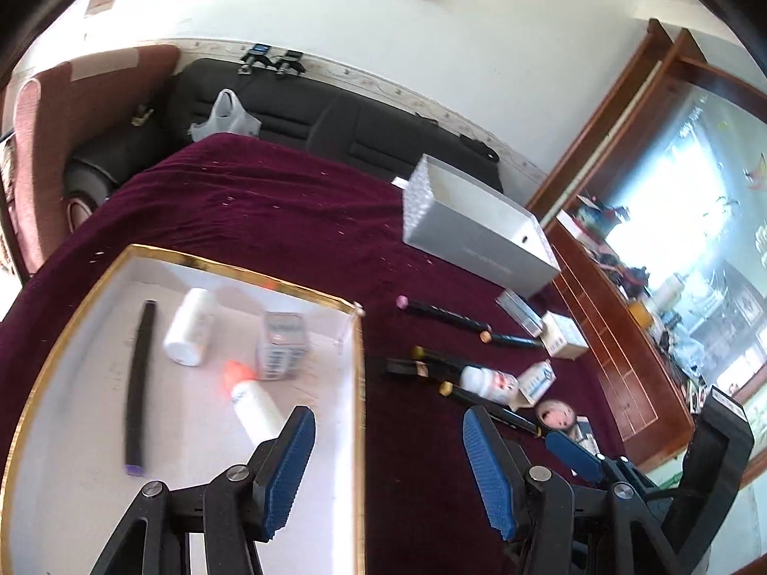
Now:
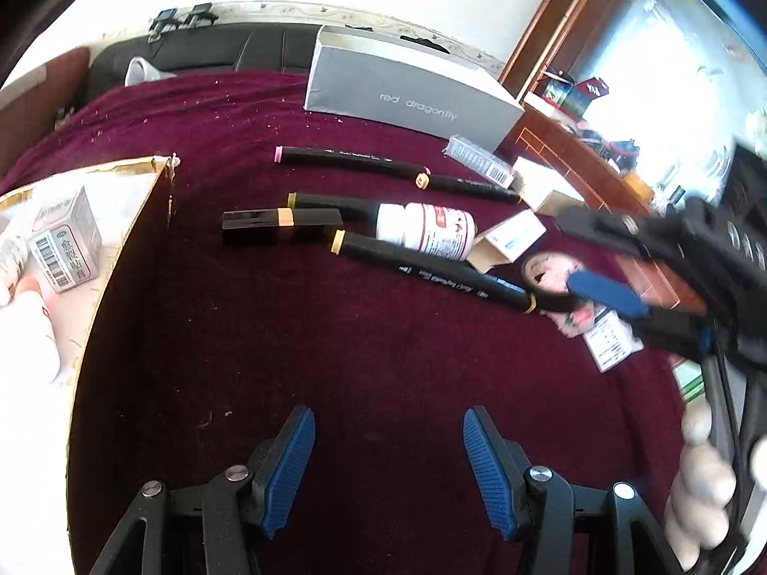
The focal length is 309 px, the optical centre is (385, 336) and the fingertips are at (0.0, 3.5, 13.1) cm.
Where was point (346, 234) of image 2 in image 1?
[452, 385]
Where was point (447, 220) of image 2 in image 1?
[504, 383]
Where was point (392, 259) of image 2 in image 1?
[471, 402]
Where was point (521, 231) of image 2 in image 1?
[540, 381]
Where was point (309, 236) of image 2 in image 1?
[429, 380]
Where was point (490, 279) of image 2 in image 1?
[518, 417]
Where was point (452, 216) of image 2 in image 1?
[507, 381]
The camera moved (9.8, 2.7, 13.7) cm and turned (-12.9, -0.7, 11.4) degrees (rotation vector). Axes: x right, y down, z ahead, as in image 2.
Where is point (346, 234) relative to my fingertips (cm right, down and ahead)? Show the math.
Match in image 1: (452, 385)
Lens distortion: small
Without the rotation = (452, 385) rotated by (12.9, 0.7, -11.4) degrees = (457, 301)
Shift in x = 457 - 346 = 111 px
Pixels from centre = 457 - 385 = 72 px
Depth = (focal length · move right - pixels from centre · move ahead) / shift = (309 · 9.8 - 72 · 13.7) / 111 = (3028.2 - 986.4) / 111 = 2041.8 / 111 = 18.4 cm
Right of the camera ≈ -2.4 cm
Down from the camera ≈ -6.4 cm
Offset = (right, down, depth) - fingertips = (-2.4, -6.4, 18.4) - (0.0, 3.5, 13.1) = (-2.4, -9.9, 5.3) cm
Between the fingers? no
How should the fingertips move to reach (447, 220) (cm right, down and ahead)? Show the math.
Match in image 1: (504, 383)
Lens distortion: too large to triangulate
Depth by eye ≈ 18.3 cm
Right of the camera ≈ 3.9 cm
Down from the camera ≈ -7.4 cm
Offset = (right, down, depth) - fingertips = (3.9, -7.4, 18.3) - (0.0, 3.5, 13.1) = (3.9, -10.9, 5.2) cm
Between the fingers? no
